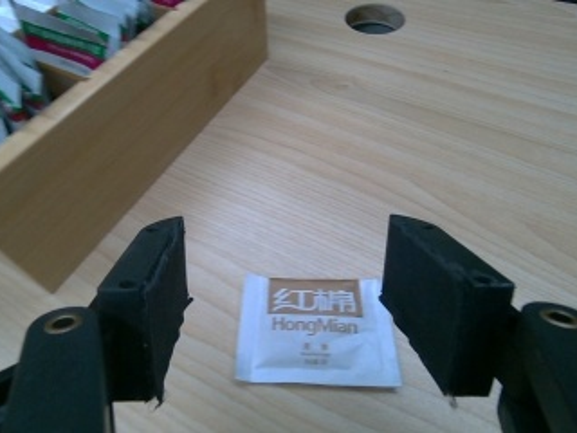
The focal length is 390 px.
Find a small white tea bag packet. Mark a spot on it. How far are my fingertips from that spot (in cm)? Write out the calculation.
Where the fingertips would meet: at (284, 239), depth ~ 11.2 cm
Small white tea bag packet: at (318, 332), depth ~ 18.1 cm
Forward = object depth - fingertip depth = 18.1 - 11.2 = 6.9 cm
Right of the fingertips ~ 2.1 cm
Down from the fingertips ~ 4.7 cm
Total distance = sqrt(forward**2 + right**2 + down**2) = sqrt(6.9**2 + 2.1**2 + 4.7**2) = 8.6 cm
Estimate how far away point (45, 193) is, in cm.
17.5
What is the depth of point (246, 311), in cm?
18.9
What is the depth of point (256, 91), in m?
0.286
